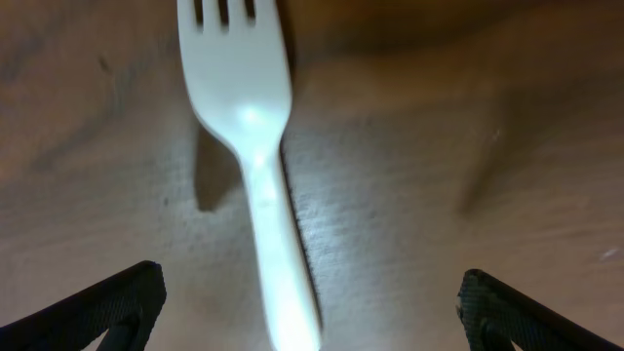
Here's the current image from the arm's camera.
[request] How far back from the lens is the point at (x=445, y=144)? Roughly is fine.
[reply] 9 cm.
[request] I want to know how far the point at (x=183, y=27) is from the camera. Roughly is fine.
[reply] 8 cm.
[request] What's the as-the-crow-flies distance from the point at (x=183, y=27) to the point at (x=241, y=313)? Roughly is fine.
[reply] 12 cm.
